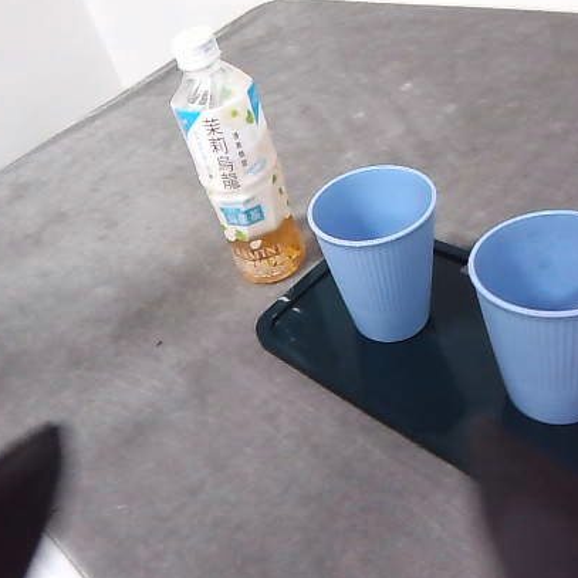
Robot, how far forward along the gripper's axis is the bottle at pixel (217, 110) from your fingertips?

13in

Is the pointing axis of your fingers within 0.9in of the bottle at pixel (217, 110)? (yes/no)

no

